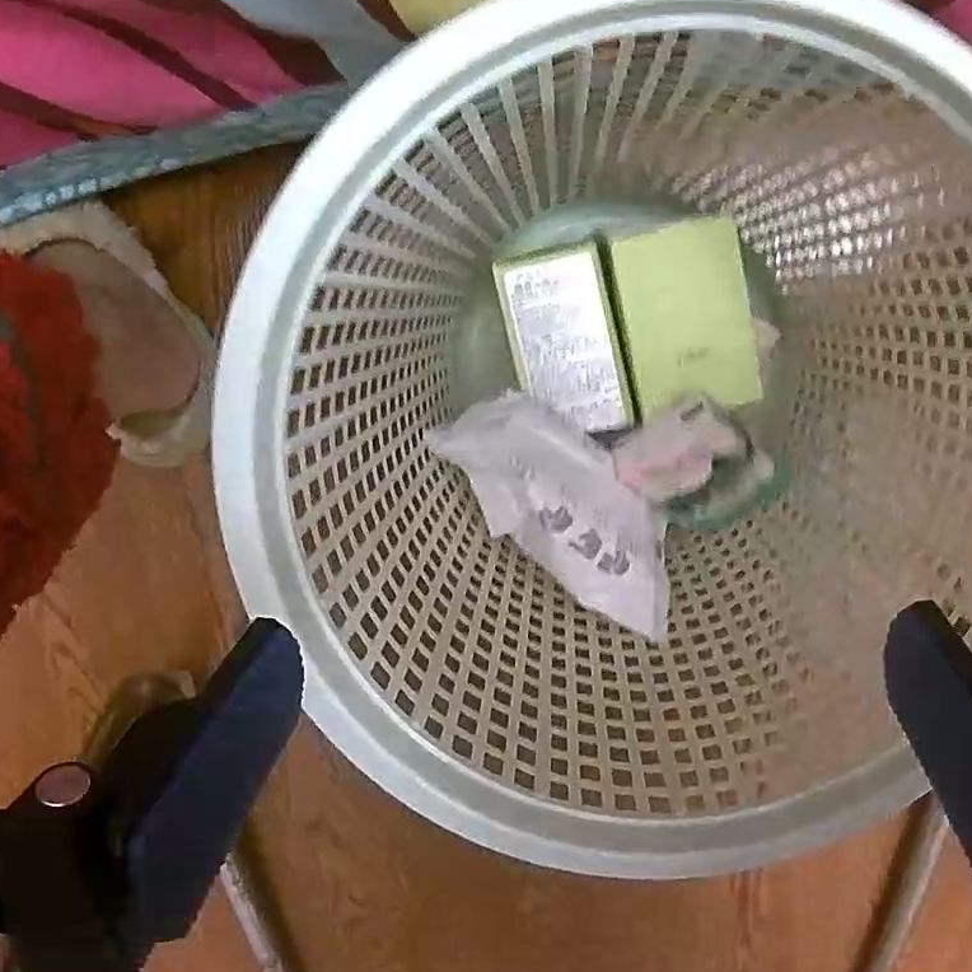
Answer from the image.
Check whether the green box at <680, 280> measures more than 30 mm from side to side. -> Yes.
